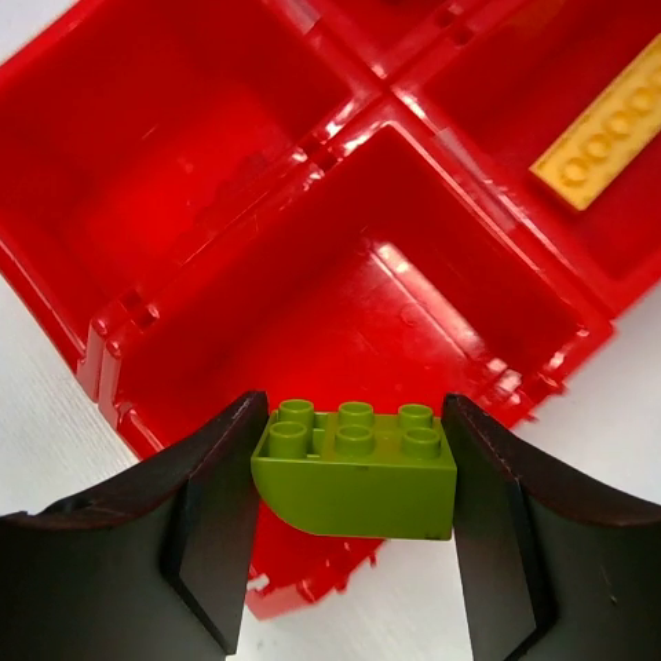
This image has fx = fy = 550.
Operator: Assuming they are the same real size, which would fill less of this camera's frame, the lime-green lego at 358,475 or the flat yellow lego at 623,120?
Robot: The flat yellow lego
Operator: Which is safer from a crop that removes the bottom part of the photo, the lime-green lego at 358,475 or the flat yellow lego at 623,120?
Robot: The flat yellow lego
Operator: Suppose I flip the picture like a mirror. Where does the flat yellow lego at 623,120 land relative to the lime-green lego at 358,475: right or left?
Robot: Left
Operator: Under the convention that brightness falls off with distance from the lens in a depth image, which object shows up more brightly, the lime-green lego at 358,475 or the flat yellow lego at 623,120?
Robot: The lime-green lego
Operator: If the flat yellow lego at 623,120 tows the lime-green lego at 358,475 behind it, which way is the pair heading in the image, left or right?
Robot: Right
